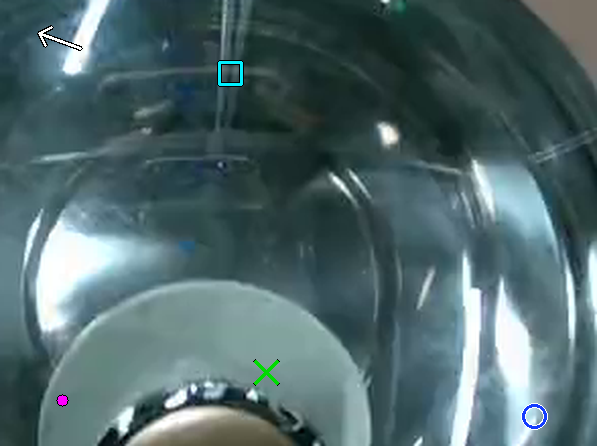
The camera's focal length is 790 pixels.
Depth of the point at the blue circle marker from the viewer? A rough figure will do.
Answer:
Looks like 8 inches.
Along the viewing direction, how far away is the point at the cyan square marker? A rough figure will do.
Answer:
Somewhere near 8 inches.
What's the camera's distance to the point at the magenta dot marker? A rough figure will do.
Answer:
Close to 6 inches.
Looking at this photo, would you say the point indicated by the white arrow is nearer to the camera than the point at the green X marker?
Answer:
No.
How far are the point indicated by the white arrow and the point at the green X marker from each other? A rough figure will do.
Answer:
My estimate is 4 inches.
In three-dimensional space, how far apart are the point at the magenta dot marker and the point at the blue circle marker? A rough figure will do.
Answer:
Straight line: 5 inches.
